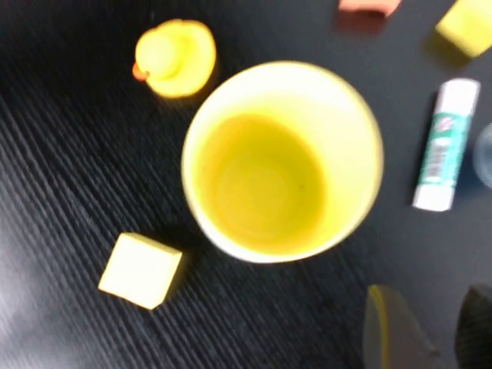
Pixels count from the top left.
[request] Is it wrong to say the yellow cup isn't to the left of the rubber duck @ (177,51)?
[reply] no
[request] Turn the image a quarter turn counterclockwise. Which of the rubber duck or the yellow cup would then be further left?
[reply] the rubber duck
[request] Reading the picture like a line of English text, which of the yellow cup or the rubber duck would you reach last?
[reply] the yellow cup
